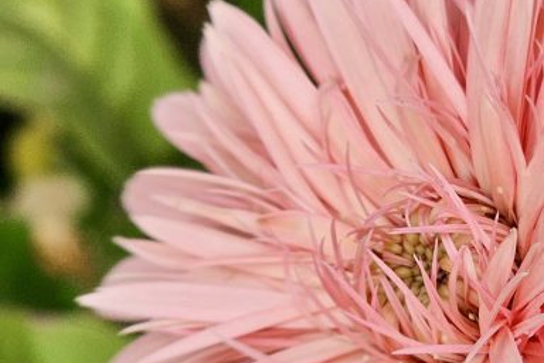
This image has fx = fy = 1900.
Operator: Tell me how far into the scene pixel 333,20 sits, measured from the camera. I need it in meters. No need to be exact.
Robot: 0.18 m, roughly.
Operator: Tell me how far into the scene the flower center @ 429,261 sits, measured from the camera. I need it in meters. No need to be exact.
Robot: 0.20 m, roughly.
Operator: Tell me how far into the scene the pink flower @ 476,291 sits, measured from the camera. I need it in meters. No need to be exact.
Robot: 0.18 m, roughly.
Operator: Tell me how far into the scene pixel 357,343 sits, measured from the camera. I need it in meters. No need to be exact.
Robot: 0.19 m, roughly.
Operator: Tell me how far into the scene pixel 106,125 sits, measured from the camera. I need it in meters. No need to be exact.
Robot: 0.34 m, roughly.
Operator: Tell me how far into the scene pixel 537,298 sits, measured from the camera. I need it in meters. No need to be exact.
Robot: 0.17 m, roughly.
